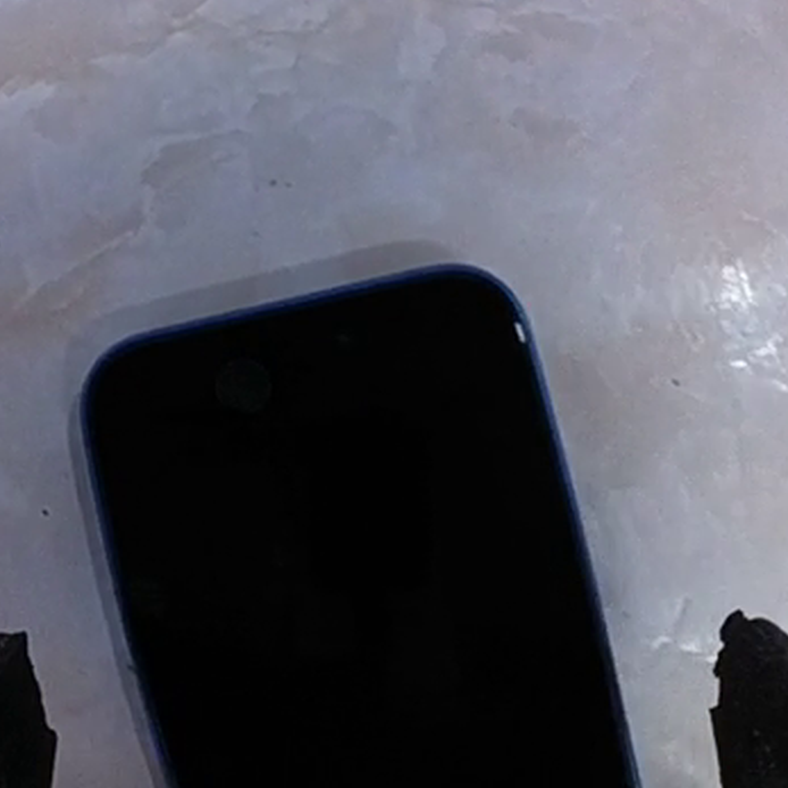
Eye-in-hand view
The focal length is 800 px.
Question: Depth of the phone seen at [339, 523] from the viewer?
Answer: ~117 millimetres

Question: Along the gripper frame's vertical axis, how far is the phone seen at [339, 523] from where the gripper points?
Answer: 4 millimetres up

